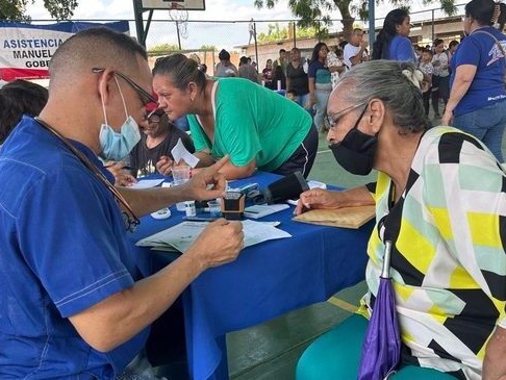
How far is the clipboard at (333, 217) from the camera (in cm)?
166.4
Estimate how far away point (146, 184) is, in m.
2.555
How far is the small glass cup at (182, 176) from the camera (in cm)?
235.5
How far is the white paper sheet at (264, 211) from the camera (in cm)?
184.7
